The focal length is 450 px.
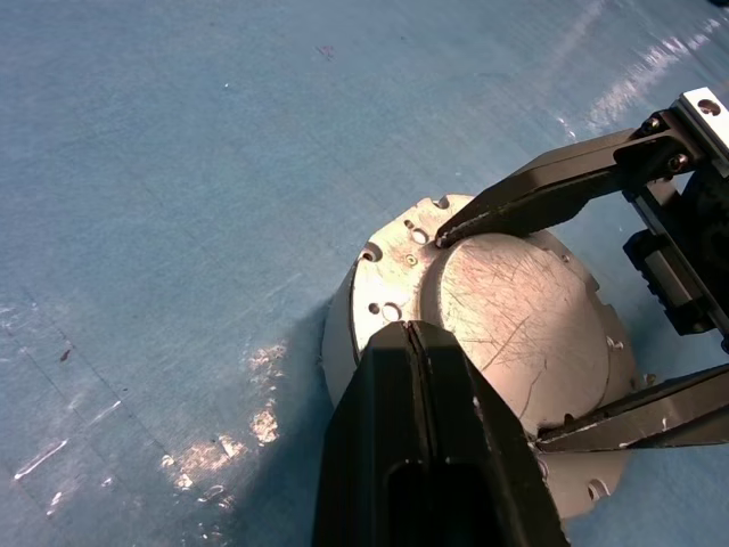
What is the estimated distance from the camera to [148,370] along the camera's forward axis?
12.6cm

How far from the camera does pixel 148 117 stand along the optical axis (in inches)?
6.44

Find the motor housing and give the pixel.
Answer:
(342, 342)

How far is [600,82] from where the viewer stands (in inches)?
12.41

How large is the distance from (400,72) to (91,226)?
0.167 meters

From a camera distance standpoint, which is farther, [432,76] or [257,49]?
[432,76]

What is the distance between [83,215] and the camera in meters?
0.139

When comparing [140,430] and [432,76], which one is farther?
[432,76]

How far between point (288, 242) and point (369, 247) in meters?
0.053

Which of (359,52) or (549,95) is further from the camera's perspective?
(549,95)

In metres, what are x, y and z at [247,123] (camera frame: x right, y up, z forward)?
(-0.047, 0.062, 0.179)

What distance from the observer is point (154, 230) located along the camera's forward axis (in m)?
0.146

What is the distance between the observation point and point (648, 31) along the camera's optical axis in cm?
39.2

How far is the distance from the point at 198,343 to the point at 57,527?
54 millimetres

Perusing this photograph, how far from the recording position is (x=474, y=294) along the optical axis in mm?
116

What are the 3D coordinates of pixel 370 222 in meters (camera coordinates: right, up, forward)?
(0.002, 0.022, 0.181)

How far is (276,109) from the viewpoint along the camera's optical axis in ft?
0.618

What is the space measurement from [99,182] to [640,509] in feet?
0.743
